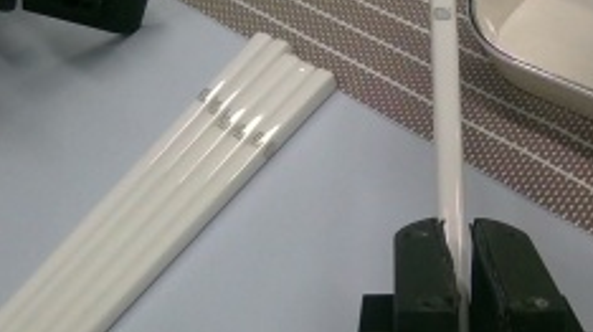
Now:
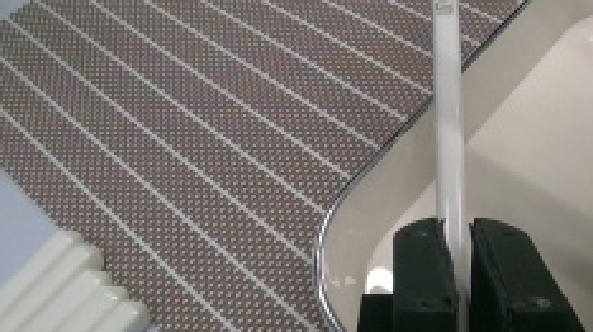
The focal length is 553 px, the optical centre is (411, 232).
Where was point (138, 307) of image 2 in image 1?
[329, 72]
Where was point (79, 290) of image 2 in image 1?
[283, 64]
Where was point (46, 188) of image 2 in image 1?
[233, 16]
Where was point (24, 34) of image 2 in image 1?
out of view
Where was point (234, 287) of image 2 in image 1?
[396, 60]
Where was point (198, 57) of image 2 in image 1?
out of view
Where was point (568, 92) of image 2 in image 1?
out of view
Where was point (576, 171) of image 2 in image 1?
out of view
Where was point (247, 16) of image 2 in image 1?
out of view
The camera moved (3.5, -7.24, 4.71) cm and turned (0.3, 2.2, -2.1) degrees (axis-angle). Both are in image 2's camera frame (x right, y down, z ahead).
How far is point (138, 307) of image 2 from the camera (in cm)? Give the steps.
Same point in image 1: (329, 72)
Lens distortion: small
Without the rotation = (329, 72) rotated by (-0.3, -2.2, 2.1) degrees = (313, 71)
Disparity in y = 71 - 307 = -236 px
Pixels from centre = 71 - 232 = -161 px
Depth = (focal length · move down - pixels from centre · move ahead) / disparity = (553 · (-7.24) - (-161) · 4.71) / (-236) = (-4003.72 - (-758.31)) / (-236) = -3245.41 / (-236) = 13.8 cm
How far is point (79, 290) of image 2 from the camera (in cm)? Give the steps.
Same point in image 1: (283, 64)
Lens distortion: small
Without the rotation = (283, 64) rotated by (-0.3, -2.2, 2.1) degrees = (267, 61)
Disparity in y = 61 - 290 = -229 px
Pixels from centre = 61 - 232 = -171 px
Depth = (focal length · move down - pixels from centre · move ahead) / disparity = (553 · (-7.24) - (-171) · 4.71) / (-229) = (-4003.72 - (-805.41)) / (-229) = -3198.31 / (-229) = 14.0 cm
